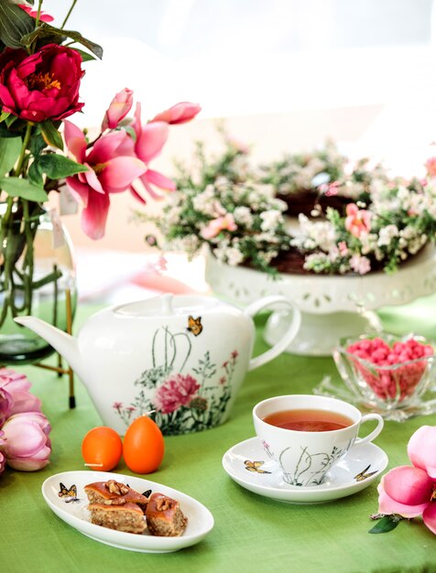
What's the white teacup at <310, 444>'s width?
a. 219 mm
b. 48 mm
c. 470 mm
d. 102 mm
d
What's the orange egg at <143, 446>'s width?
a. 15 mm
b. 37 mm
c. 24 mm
b
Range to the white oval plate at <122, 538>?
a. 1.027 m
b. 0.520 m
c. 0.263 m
a
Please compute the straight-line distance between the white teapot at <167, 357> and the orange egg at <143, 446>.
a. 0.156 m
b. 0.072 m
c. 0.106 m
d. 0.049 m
c
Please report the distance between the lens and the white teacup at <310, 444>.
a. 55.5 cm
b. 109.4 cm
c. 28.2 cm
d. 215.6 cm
b
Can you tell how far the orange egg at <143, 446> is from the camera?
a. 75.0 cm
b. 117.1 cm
b
